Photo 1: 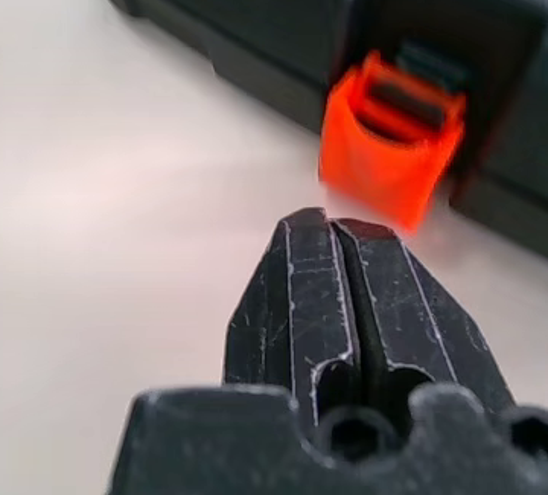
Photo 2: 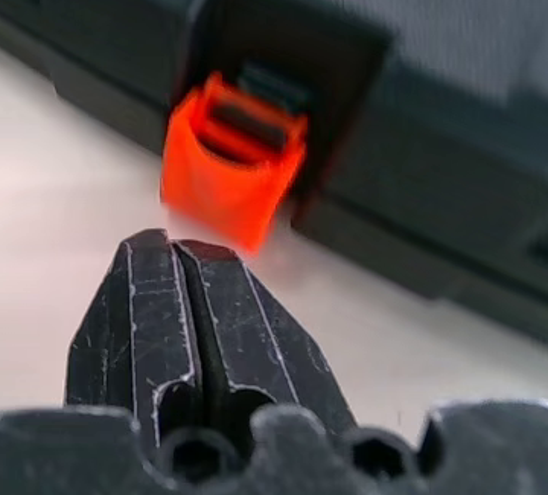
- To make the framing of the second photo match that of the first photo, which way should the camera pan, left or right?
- Left
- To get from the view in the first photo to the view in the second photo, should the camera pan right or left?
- Right
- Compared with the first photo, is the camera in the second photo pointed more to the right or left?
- Right
